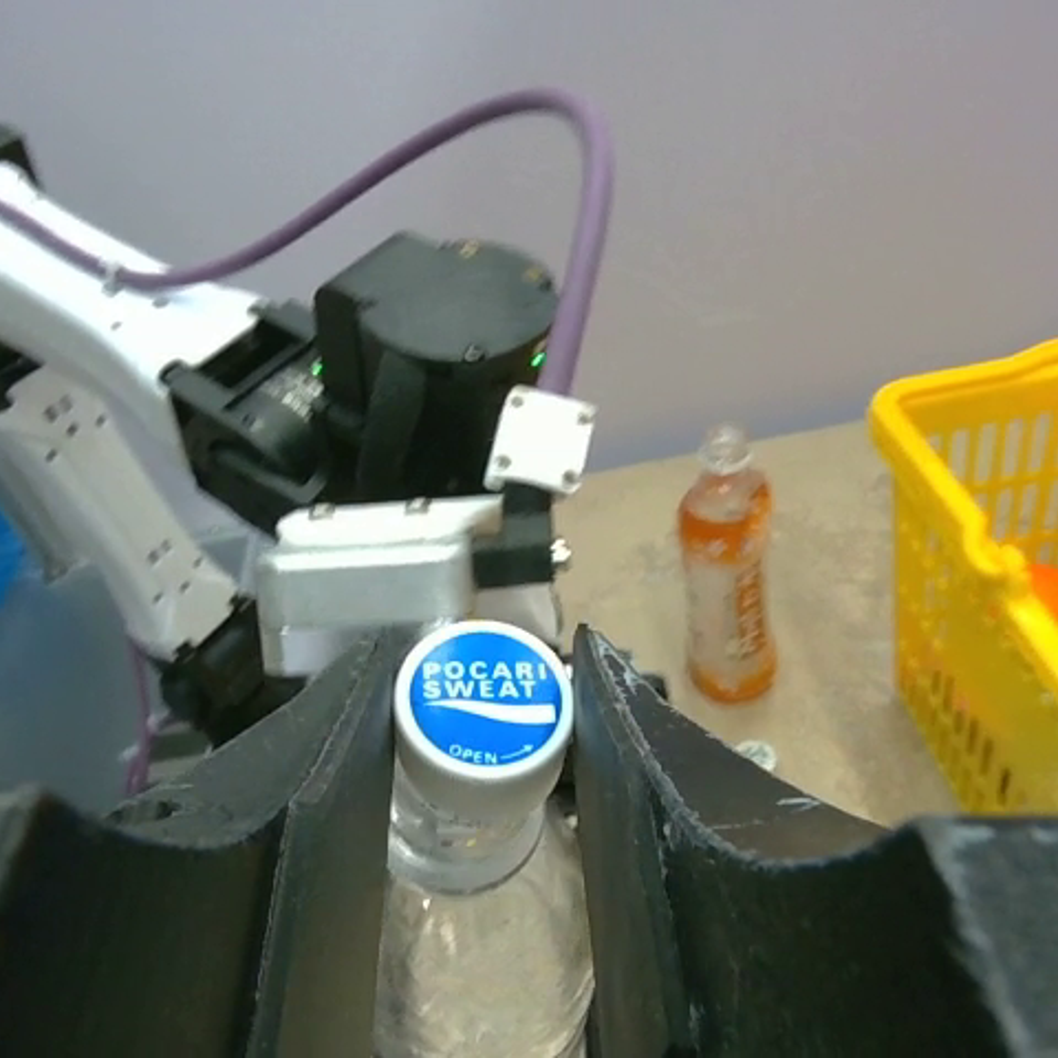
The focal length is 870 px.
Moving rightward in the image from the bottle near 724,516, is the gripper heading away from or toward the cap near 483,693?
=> Away from.
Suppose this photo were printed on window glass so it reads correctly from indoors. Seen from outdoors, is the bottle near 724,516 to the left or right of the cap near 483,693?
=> Left.
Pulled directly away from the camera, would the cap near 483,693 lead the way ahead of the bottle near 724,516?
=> No.
